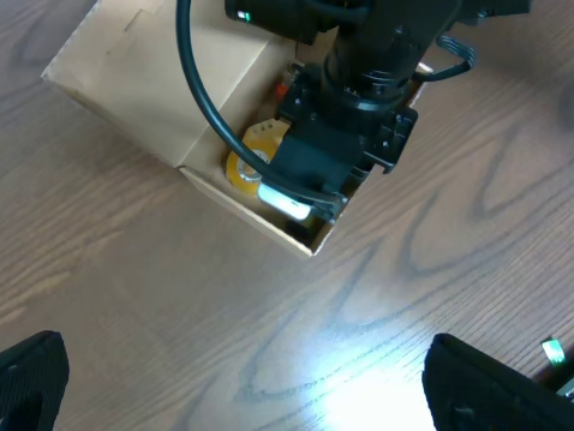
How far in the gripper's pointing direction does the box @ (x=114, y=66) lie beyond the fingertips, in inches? About 12.4 inches.
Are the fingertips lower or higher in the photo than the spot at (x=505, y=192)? Lower.
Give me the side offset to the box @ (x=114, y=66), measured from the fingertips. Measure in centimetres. Left: 11.9 centimetres.
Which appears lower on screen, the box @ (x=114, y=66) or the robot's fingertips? The robot's fingertips.
